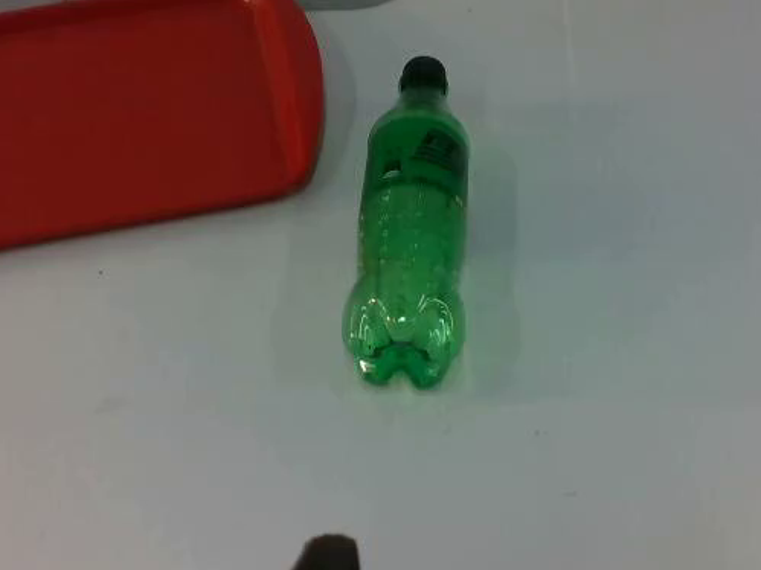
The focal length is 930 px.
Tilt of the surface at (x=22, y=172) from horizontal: 0°
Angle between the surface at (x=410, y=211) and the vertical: 82°
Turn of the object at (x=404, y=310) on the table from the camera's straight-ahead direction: 10°
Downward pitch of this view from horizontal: 47°
